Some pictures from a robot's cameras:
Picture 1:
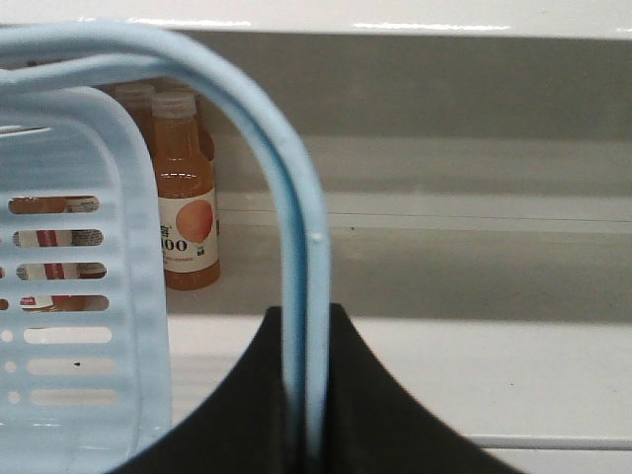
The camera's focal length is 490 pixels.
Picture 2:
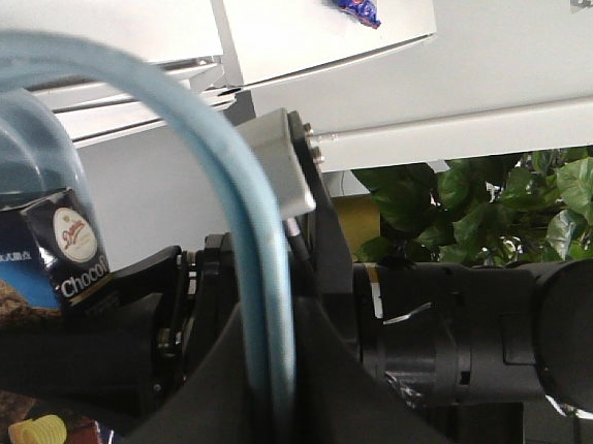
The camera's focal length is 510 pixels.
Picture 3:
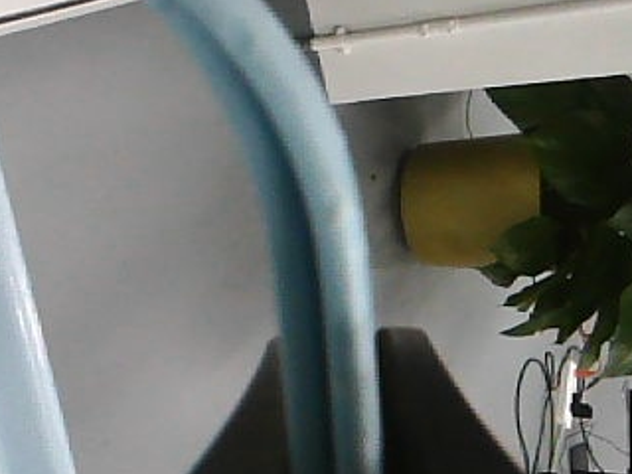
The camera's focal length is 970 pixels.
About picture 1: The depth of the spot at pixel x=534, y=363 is 41.9cm.
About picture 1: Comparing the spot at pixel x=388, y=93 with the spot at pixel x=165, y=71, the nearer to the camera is the spot at pixel x=165, y=71.
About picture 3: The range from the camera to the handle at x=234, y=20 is 8.2cm.
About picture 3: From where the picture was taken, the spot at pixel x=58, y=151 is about 123.9cm away.
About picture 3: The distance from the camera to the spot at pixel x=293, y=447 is 8.8cm.
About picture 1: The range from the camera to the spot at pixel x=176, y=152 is 45.1cm.
